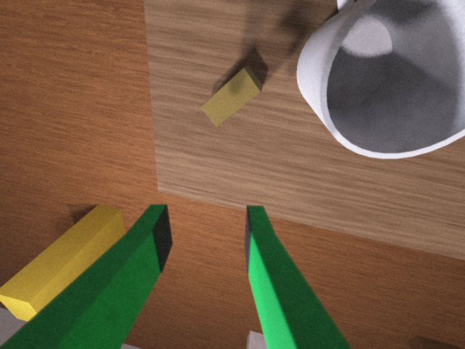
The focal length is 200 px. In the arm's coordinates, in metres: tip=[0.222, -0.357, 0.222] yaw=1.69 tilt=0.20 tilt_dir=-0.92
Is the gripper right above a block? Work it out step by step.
Block: at (232, 95)
Where the gripper would land: (245, 127)
Gap right in the image ≈ -0.009 m
Gap up in the image ≈ 0.038 m
Image right, in the arm's axes = (cos(yaw), sin(yaw)) = (cos(1.69), sin(1.69)) = (-0.119, 0.993)
Image up, in the arm's axes = (-sin(yaw), cos(yaw)) = (-0.993, -0.119)
Move = gap right × image right + gap up × image up = -0.009 × (-0.119, 0.993) + 0.038 × (-0.993, -0.119) = (-0.037, -0.013) m
Target = tip + move = (0.222, -0.357) + (-0.037, -0.013) = (0.185, -0.370) m
Distance to move = √((-0.037)² + (-0.013)²) = 0.039 m
Lined up (within 0.02 m)? 0.039 ≥ 0.02, so no
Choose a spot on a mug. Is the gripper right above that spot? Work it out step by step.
Mug: at (389, 75)
Where the gripper would land: (245, 127)
Gap right in the image ≈ 0.119 m
Gap up in the image ≈ 0.055 m
Image right, in the arm's axes = (cos(yaw), sin(yaw)) = (cos(1.69), sin(1.69)) = (-0.119, 0.993)
Image up, in the arm's axes = (-sin(yaw), cos(yaw)) = (-0.993, -0.119)
Move = gap right × image right + gap up × image up = 0.119 × (-0.119, 0.993) + 0.055 × (-0.993, -0.119) = (-0.069, 0.112) m
Target = tip + move = (0.222, -0.357) + (-0.069, 0.112) = (0.153, -0.245) m
Distance to move = √((-0.069)² + 0.112²) = 0.132 m
Lined up (within 0.02 m)? 0.132 ≥ 0.02, so no
